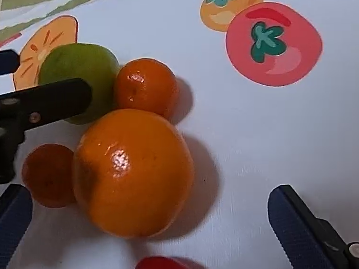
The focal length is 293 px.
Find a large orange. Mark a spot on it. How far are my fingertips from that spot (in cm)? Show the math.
Where the fingertips would meet: at (149, 186), depth ≈ 12.9 cm
Large orange: at (132, 170), depth ≈ 11.6 cm
Ahead = object depth - fingertip depth = 11.6 - 12.9 = -1.3 cm
Right of the fingertips ≈ -0.7 cm
Down from the fingertips ≈ -1.1 cm
Total distance = √(ahead² + right² + down²) = √((-1.3)² + (-0.7)² + (-1.1)²) = 1.8 cm
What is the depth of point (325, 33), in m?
0.149
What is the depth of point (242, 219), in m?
0.131
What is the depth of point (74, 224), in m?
0.170
